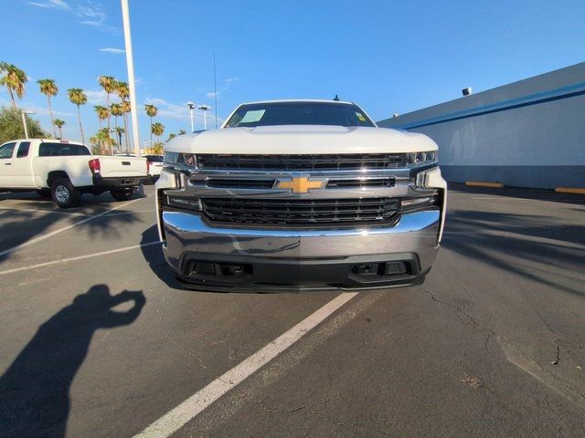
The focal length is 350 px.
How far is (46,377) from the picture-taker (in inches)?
88.4

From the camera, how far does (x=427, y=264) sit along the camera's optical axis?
8.49ft

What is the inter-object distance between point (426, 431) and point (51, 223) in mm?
8322

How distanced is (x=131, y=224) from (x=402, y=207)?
6362mm

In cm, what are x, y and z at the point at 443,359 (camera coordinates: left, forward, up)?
(-106, 242, -98)

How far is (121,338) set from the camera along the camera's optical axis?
274 cm

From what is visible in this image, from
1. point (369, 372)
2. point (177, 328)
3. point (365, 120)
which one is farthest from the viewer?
point (365, 120)

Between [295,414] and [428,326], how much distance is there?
1.48 meters

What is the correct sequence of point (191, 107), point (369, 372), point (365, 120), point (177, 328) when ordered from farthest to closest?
point (191, 107), point (365, 120), point (177, 328), point (369, 372)

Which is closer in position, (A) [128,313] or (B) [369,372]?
(B) [369,372]

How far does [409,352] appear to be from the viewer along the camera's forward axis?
8.25 feet

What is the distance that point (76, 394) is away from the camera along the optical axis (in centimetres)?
210

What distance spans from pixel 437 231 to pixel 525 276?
2236mm

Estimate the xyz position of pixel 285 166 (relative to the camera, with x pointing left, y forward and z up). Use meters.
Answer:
(0.05, 2.45, 0.37)

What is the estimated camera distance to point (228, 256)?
7.86 ft

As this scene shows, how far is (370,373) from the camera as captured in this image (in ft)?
7.48

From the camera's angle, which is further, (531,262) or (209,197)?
(531,262)

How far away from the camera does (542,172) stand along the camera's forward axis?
1423cm

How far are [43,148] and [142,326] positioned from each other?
9835 mm

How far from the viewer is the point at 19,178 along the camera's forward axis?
10.1 meters

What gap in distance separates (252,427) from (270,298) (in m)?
1.59

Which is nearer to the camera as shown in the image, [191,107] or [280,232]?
[280,232]

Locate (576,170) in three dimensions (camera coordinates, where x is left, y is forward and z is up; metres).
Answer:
(-10.61, 12.98, 1.83)
